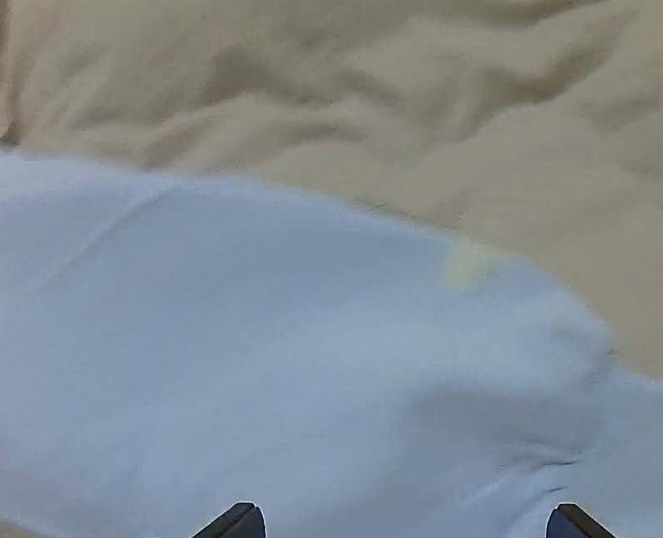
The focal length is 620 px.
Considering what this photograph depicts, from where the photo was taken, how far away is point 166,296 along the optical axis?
0.733 feet

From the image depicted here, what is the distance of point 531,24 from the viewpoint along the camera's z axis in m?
0.299

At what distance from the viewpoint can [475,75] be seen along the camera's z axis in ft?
0.939

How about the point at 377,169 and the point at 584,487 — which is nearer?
the point at 584,487

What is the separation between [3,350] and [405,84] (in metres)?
0.210

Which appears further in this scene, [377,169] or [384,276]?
[377,169]

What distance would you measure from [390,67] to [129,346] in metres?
0.176

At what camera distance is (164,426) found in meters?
0.203

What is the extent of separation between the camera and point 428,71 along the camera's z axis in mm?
289

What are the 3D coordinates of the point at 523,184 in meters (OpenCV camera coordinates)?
(0.079, -0.037, 0.250)

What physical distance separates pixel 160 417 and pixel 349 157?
0.132m

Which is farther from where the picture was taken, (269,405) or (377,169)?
(377,169)

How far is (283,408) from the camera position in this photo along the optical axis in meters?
0.196

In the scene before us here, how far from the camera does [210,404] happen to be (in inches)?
8.05

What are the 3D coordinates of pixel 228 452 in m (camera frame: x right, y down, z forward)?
(-0.034, 0.058, 0.193)

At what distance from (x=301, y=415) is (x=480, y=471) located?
59 mm

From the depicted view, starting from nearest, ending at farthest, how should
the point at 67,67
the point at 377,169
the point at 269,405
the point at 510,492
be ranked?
the point at 510,492
the point at 269,405
the point at 377,169
the point at 67,67

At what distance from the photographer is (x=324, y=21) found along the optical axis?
29.9 centimetres

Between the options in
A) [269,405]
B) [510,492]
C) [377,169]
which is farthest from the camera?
[377,169]

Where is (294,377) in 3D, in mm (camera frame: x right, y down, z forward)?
(-12, 35, 202)

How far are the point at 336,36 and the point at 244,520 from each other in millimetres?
247

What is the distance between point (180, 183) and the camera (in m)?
0.240

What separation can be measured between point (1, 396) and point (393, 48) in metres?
0.234
